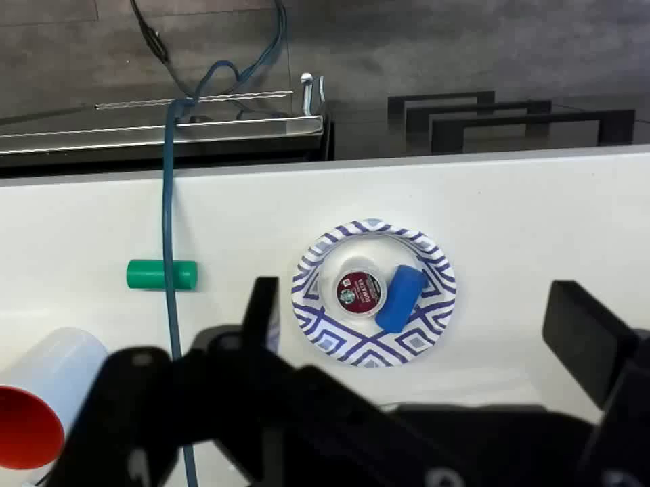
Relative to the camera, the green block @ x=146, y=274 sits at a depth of 47 centimeters.
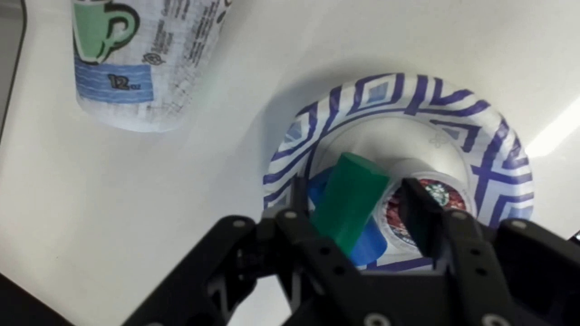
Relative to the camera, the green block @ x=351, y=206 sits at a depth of 18 centimeters.
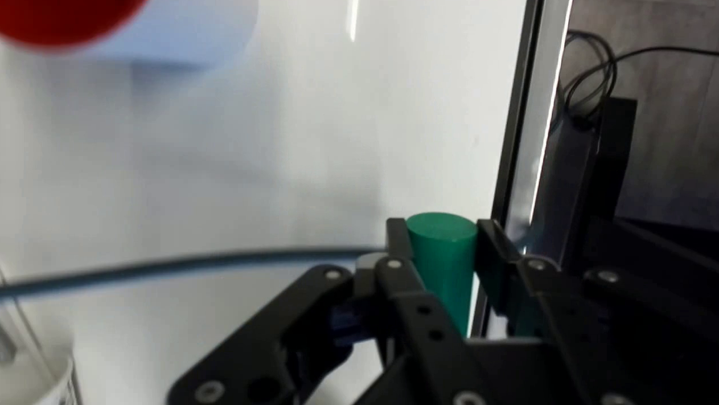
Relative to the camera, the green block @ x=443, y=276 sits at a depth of 16 centimeters.
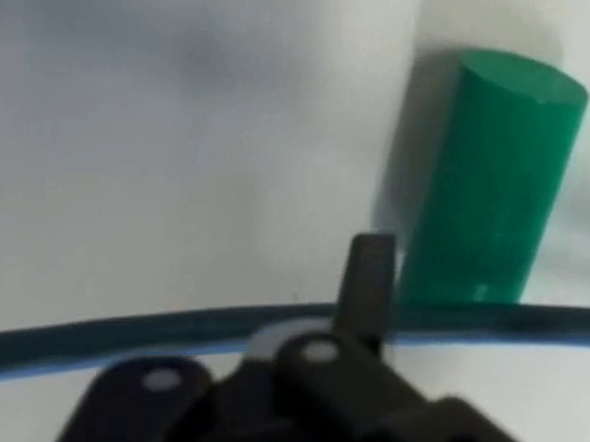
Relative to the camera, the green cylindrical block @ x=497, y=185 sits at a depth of 19 centimeters.
